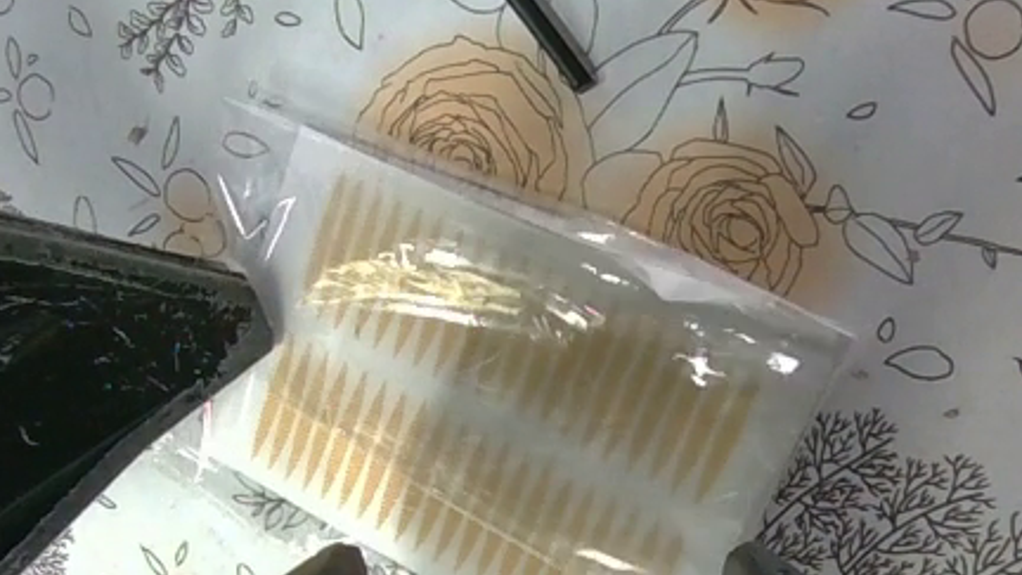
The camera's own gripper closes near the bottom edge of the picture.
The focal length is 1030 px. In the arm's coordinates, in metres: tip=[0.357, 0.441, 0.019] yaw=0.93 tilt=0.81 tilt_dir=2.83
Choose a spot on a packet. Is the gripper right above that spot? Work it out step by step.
Packet: pixel (507, 405)
Where the gripper would land: (567, 549)
Error right in the image ≈ -0.009 m
Error up in the image ≈ 0.022 m
Image right, in the arm's axes = (cos(yaw), sin(yaw)) = (cos(0.93), sin(0.93)) = (0.598, 0.802)
Image up, in the arm's axes = (-sin(yaw), cos(yaw)) = (-0.802, 0.598)
Move = error right · image right + error up · image up = -0.009 · (0.598, 0.802) + 0.022 · (-0.802, 0.598) = (-0.023, 0.006) m
Target = tip + move = (0.357, 0.441) + (-0.023, 0.006) = (0.334, 0.447) m
Length of the move = √((-0.023)² + 0.006²) = 0.024 m
Lined up (within 0.02 m)? 0.024 ≥ 0.02, so no
